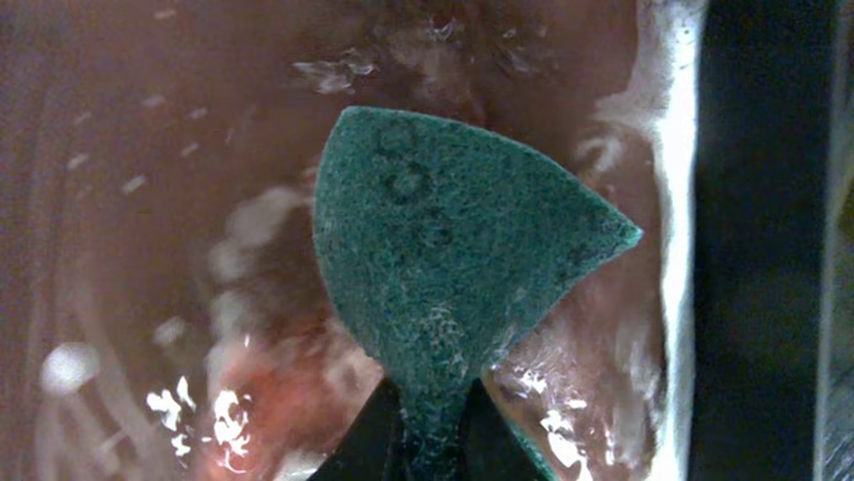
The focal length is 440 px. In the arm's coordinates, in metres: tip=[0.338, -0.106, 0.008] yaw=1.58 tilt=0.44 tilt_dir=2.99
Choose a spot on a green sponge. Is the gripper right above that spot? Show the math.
Green sponge: at (454, 279)
Where the gripper would land: (426, 395)
Gap right in the picture ≈ 0.004 m
Gap up in the picture ≈ 0.027 m
Picture right, in the arm's axes = (cos(yaw), sin(yaw)) = (cos(1.58), sin(1.58)) = (-0.009, 1.000)
Picture up, in the arm's axes = (-sin(yaw), cos(yaw)) = (-1.000, -0.009)
Move = gap right × picture right + gap up × picture up = 0.004 × (-0.009, 1.000) + 0.027 × (-1.000, -0.009) = (-0.027, 0.004) m
Target = tip + move = (0.338, -0.106) + (-0.027, 0.004) = (0.311, -0.102) m
Length of the move = √((-0.027)² + 0.004²) = 0.027 m
Lined up (within 0.02 m)? 0.027 ≥ 0.02, so no
